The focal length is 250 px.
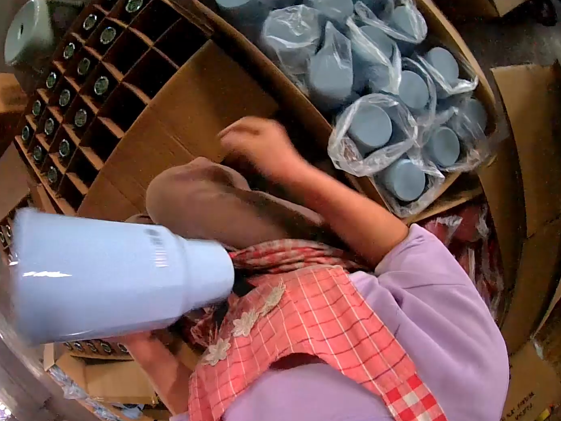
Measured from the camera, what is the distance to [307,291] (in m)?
0.250

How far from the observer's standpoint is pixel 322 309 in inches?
8.91

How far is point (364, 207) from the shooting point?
0.314 metres

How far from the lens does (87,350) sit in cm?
69.7

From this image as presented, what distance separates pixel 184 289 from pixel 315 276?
0.466 ft

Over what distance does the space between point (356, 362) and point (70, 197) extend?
79.9 centimetres

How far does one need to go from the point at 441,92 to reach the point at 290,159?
1.354 ft

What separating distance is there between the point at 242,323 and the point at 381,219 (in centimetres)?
22.0

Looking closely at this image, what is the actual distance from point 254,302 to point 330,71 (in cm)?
42.6

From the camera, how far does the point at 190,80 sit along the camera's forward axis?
0.471 meters

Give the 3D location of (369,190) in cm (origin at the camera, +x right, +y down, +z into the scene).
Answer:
(19.7, -4.6, 53.1)

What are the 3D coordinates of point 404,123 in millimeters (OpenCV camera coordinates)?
(271, -187, 470)

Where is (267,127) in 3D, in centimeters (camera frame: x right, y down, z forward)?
(-1.6, -11.0, 32.2)

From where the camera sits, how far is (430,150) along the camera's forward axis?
47.9 centimetres

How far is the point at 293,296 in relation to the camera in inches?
9.80

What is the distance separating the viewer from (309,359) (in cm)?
19.5

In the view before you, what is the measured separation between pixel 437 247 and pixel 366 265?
12.0 centimetres

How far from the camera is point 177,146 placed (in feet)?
1.712
